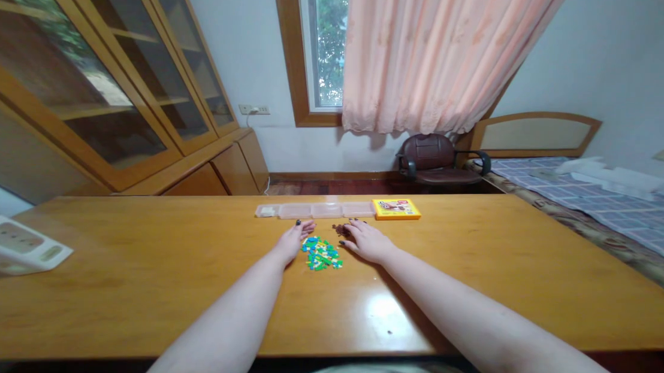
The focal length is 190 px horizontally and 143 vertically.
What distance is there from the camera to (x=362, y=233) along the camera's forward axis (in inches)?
17.07

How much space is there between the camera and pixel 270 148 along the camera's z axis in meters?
1.812

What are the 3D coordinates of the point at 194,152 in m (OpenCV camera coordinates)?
(-0.767, -0.254, 1.068)

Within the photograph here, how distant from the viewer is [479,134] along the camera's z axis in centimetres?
159.0

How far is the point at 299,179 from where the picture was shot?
200.7 centimetres

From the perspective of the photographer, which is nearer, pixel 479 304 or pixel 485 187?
pixel 479 304

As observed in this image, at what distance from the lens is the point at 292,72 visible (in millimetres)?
1394

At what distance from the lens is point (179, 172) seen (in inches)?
33.60

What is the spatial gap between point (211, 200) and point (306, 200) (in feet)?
1.067

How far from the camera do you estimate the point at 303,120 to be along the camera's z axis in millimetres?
1626

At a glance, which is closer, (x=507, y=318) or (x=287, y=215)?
(x=507, y=318)

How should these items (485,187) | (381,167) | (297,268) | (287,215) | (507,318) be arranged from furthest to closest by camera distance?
1. (381,167)
2. (485,187)
3. (287,215)
4. (297,268)
5. (507,318)

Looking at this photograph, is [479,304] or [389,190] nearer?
[479,304]

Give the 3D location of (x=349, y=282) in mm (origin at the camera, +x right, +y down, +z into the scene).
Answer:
(36, 266, 379)

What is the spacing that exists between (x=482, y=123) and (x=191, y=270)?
219.8 cm

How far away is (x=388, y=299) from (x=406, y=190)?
1.626 meters

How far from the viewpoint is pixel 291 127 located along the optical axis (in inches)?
66.24

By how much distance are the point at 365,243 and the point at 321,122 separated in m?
1.542

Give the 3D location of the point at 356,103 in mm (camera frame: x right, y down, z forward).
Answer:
(190, -848, 1477)

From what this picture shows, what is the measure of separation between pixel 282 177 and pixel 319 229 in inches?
63.81

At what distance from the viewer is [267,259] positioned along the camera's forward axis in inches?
13.69

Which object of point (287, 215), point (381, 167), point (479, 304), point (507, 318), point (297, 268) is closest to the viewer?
point (507, 318)

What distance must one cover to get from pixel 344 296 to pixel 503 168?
1.818 meters
